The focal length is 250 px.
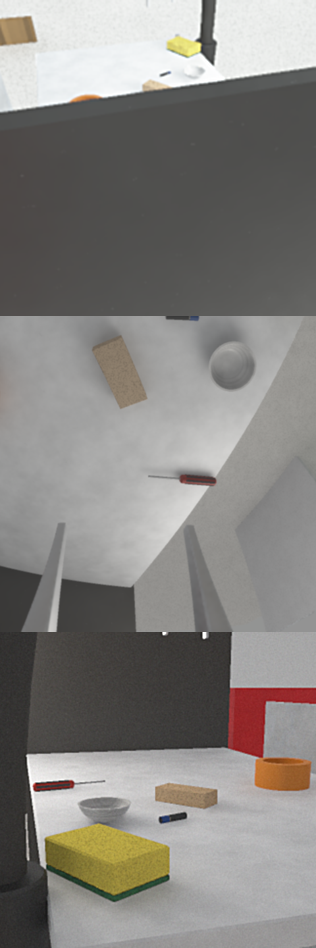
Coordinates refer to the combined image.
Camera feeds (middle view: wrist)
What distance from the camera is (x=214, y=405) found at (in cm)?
39.2

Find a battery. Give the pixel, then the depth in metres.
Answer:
[183,318], 0.287 metres

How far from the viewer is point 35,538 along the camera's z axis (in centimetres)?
55.7

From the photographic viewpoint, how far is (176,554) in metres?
2.265

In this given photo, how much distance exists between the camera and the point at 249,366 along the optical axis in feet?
1.107

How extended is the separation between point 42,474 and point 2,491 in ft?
0.358

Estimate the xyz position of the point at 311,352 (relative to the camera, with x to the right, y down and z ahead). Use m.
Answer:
(0.915, -0.676, 1.156)

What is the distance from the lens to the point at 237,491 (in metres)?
1.798

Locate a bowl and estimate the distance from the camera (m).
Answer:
[232, 366], 0.347 m

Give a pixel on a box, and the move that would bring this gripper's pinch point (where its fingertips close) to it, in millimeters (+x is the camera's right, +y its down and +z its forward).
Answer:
(120, 372), offset (-29, -166, 168)

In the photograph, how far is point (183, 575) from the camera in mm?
2586

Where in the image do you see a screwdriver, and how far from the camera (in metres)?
(192,479), 0.471 metres

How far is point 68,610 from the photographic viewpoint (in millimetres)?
641

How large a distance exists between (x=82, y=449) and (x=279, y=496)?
1.687 metres

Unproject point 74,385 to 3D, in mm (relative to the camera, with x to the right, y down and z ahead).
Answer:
(-118, -129, 336)

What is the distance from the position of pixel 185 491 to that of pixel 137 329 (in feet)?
1.055

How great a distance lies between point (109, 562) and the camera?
661 millimetres
